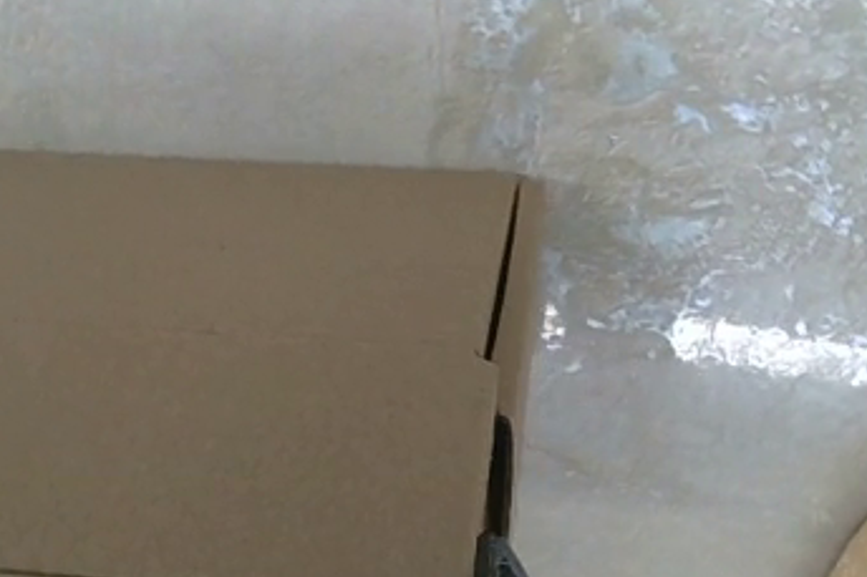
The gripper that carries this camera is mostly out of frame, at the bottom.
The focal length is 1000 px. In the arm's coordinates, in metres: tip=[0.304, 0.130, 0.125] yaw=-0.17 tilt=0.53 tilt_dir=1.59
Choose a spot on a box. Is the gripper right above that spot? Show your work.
Box: pixel (94, 379)
Going straight down, the gripper lands at: (520, 347)
Error right in the image ~ -0.062 m
Error up in the image ~ 0.021 m (measured in the arm's xy plane; from this camera angle, the point appears below the landing spot)
Image right, in the arm's axes = (cos(yaw), sin(yaw)) = (cos(-0.17), sin(-0.17)) = (0.986, -0.169)
Image up, in the arm's axes = (-sin(yaw), cos(yaw)) = (0.169, 0.986)
Move = error right * image right + error up * image up = -0.062 * (0.986, -0.169) + 0.021 * (0.169, 0.986) = (-0.058, 0.031) m
Goal = tip + move = (0.304, 0.130) + (-0.058, 0.031) = (0.246, 0.161) m
Distance to move = sqrt((-0.058)**2 + 0.031**2) = 0.066 m
Lined up (within 0.02 m)? 0.066 >= 0.02, so no
